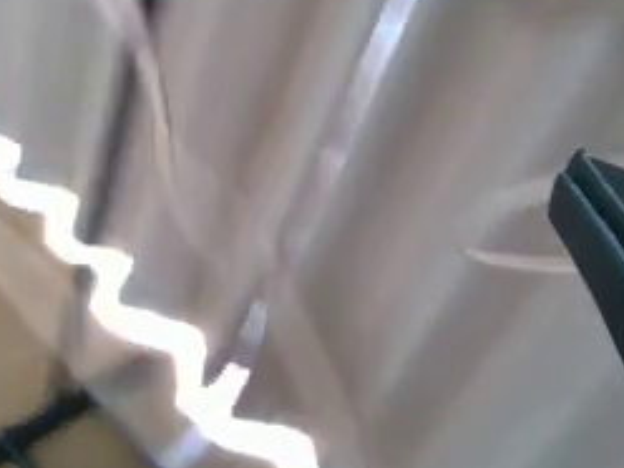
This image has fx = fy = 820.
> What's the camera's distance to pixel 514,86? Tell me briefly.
Its depth is about 80.2 cm.
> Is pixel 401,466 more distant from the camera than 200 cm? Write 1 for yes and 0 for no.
0
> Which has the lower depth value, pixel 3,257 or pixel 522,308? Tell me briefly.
Pixel 522,308 is in front.
